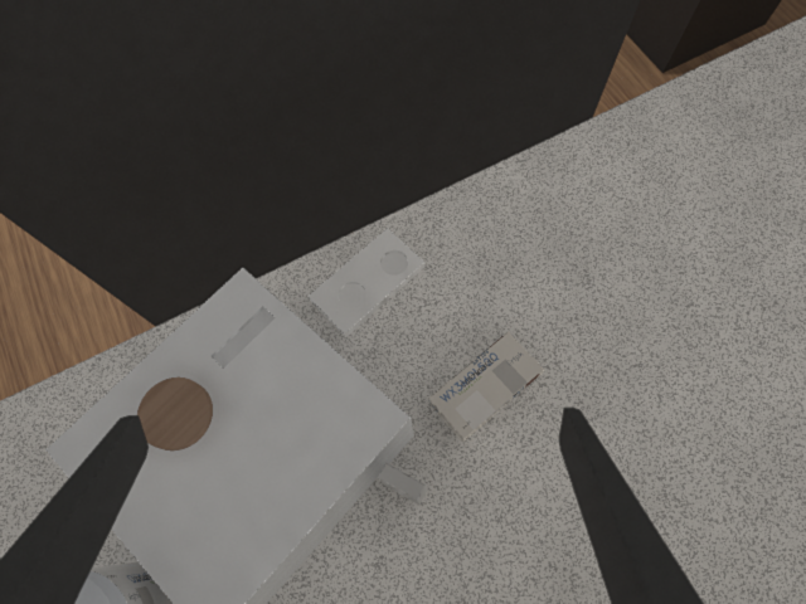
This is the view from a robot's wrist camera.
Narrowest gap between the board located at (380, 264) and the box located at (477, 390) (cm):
7.4
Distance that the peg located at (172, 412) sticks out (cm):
0.7
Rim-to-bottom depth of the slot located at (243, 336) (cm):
0.3
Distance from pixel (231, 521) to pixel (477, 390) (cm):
17.1
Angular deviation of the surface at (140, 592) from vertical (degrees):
0
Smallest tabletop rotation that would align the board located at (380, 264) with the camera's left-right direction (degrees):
44
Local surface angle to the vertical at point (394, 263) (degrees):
90
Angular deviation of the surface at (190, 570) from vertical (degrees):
90
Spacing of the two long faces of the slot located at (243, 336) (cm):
1.2
